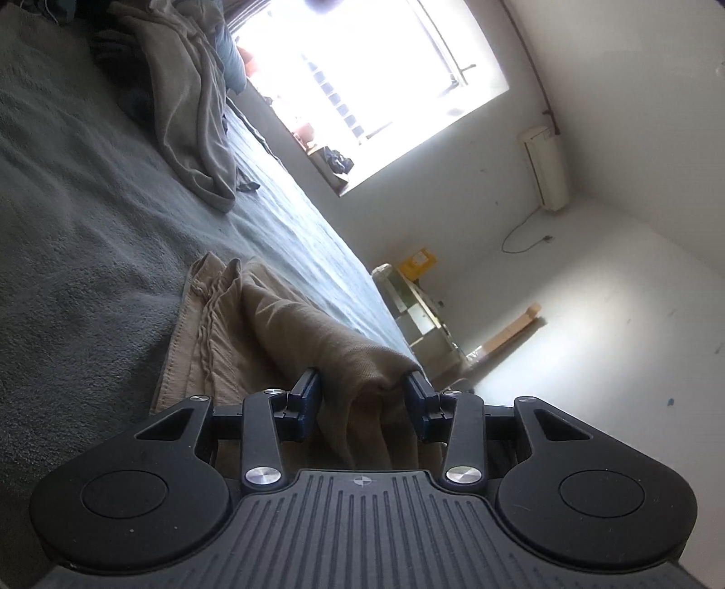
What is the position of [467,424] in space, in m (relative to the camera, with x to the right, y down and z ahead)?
(0.027, 0.033, 0.082)

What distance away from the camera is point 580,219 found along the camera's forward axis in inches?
93.40

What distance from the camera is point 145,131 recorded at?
0.328 m

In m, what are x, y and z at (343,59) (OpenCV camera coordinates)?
(-0.151, -1.836, 2.146)

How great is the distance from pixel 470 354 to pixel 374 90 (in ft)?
7.028

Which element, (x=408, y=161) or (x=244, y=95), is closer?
(x=244, y=95)

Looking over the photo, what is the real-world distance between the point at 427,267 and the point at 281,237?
1941mm

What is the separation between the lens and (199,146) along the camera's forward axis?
1.381 ft

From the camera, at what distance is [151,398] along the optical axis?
0.482 ft

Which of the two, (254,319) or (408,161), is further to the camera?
(408,161)

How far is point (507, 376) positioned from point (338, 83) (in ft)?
8.163

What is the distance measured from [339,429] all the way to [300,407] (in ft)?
0.095

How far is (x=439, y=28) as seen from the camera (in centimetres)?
195.9

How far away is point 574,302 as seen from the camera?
200.8 cm

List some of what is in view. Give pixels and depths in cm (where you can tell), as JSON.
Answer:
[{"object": "grey-blue bed cover", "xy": [67, 204]}, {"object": "beige garment", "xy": [281, 326], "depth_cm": 17.8}, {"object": "crumpled grey garment", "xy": [195, 113], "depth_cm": 41.3}, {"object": "bright window", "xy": [384, 68]}, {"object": "yellow box", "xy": [420, 259], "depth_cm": 244.1}]

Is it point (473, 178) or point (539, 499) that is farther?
point (473, 178)

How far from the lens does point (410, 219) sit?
7.879 ft

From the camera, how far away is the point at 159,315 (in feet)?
0.629
